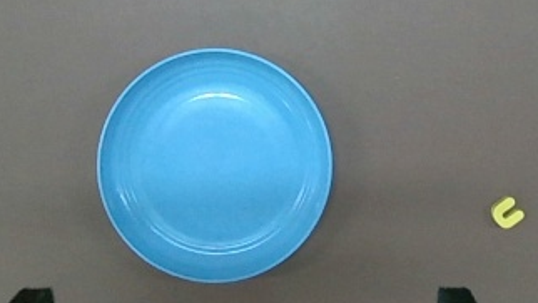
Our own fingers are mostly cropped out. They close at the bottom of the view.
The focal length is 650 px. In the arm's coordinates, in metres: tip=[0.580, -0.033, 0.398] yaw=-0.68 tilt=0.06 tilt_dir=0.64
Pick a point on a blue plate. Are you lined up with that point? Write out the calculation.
Blue plate: pixel (214, 153)
Spot straight below the gripper: (272, 113)
Gap right in the image ≈ -0.051 m
Gap up in the image ≈ -0.032 m
Image right, in the arm's axes = (cos(yaw), sin(yaw)) = (cos(-0.68), sin(-0.68)) = (0.778, -0.629)
Image up, in the arm's axes = (-sin(yaw), cos(yaw)) = (0.629, 0.778)
Move = gap right × image right + gap up × image up = -0.051 × (0.778, -0.629) + (-0.032) × (0.629, 0.778) = (-0.060, 0.007) m
Goal = tip + move = (0.580, -0.033) + (-0.060, 0.007) = (0.520, -0.026) m
Distance to move = √((-0.060)² + 0.007²) = 0.060 m
Lined up (within 0.02 m)? 0.060 ≥ 0.02, so no
